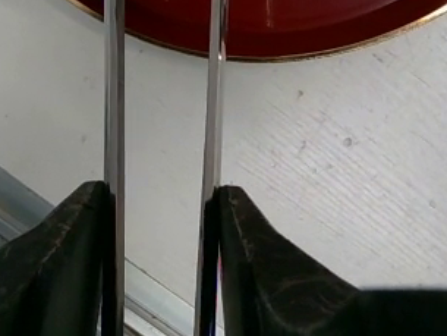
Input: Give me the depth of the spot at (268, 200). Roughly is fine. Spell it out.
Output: Three hundred twelve millimetres
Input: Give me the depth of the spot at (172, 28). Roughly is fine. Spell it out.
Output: Two hundred sixty-eight millimetres
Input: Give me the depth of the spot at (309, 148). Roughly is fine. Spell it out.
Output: Two hundred ninety-nine millimetres
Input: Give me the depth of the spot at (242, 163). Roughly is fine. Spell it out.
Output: Three hundred seven millimetres
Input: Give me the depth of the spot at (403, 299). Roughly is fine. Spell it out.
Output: Thirty-six millimetres
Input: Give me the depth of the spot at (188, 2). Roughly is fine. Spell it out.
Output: Two hundred seventy-five millimetres
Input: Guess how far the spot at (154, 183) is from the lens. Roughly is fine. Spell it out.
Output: Three hundred seventeen millimetres
